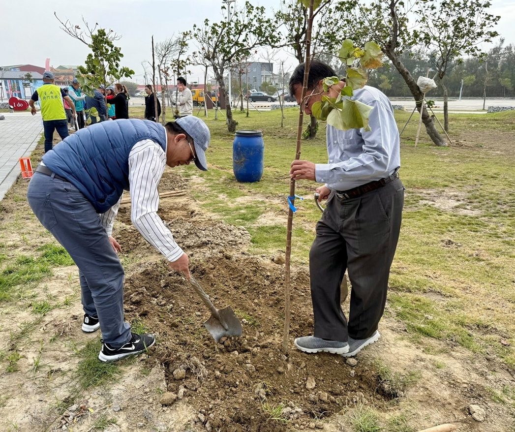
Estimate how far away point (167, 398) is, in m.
2.092
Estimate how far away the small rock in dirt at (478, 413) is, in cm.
202.9
